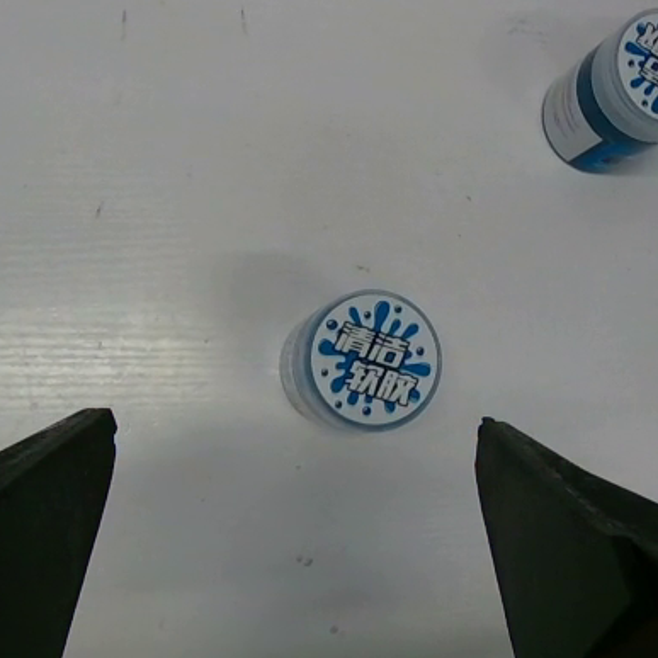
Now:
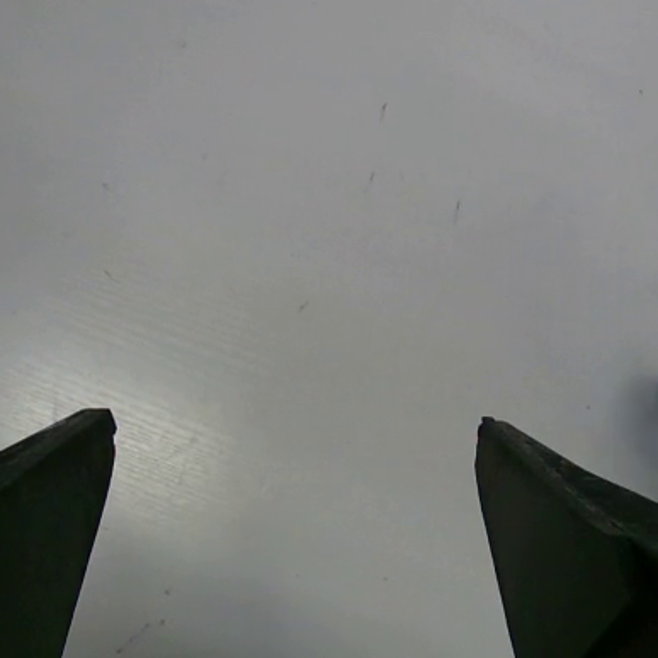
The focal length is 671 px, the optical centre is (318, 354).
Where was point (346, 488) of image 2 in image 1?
[221, 392]
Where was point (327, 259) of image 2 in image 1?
[105, 142]
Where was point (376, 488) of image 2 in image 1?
[255, 379]
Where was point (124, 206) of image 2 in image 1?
out of view
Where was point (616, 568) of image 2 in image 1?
on the gripper
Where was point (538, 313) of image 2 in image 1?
[377, 111]
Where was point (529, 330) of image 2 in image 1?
[373, 135]
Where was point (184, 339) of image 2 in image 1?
out of view
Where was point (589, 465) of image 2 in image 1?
[484, 262]
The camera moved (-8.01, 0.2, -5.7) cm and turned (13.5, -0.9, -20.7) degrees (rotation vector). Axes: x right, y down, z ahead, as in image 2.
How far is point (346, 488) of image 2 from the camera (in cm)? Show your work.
Same point in image 1: (221, 392)
Lens distortion: small
Corrected for the turn = (221, 392) rotated by (-13.5, 0.9, 20.7) degrees = (192, 515)
Shift in x = 192 - 346 = -154 px
Pixels from centre = 192 - 318 = -126 px
Depth = (focal length × move right - pixels from centre × move ahead) / shift = (671 × (-8.01) - (-126) × (-5.7)) / (-154) = (-5374.71 - 718.2) / (-154) = -6092.91 / (-154) = 39.6 cm
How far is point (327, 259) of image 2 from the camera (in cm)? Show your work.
Same point in image 1: (105, 142)
Lens distortion: small
Corrected for the turn = (105, 142) rotated by (-13.5, 0.9, 20.7) degrees = (184, 249)
Shift in x = 184 - 327 = -143 px
Pixels from centre = 184 - 318 = -134 px
Depth = (focal length × move right - pixels from centre × move ahead) / shift = (671 × (-8.01) - (-134) × (-5.7)) / (-143) = (-5374.71 - 763.8) / (-143) = -6138.51 / (-143) = 42.9 cm
